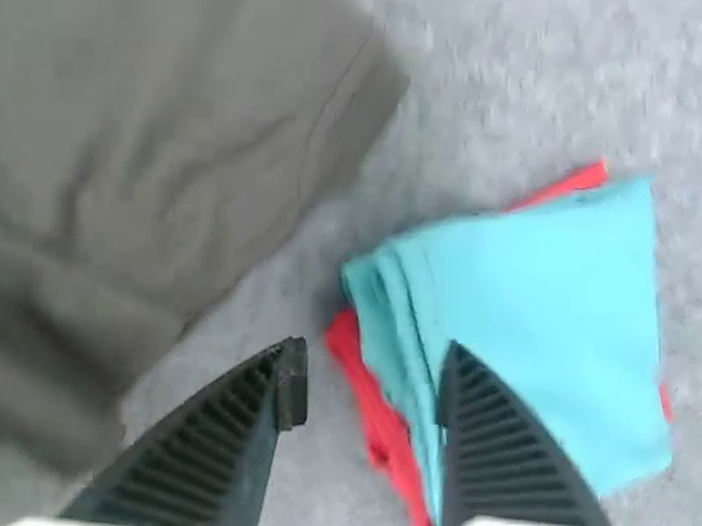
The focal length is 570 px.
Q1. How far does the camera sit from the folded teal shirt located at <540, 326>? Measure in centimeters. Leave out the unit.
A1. 26.1

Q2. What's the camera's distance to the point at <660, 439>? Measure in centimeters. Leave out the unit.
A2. 29.6

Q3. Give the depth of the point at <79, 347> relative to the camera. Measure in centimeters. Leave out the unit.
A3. 19.9

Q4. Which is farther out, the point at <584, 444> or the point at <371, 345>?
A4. point at <584, 444>

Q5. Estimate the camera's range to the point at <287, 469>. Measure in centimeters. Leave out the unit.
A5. 24.6

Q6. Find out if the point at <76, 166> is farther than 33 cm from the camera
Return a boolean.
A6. False

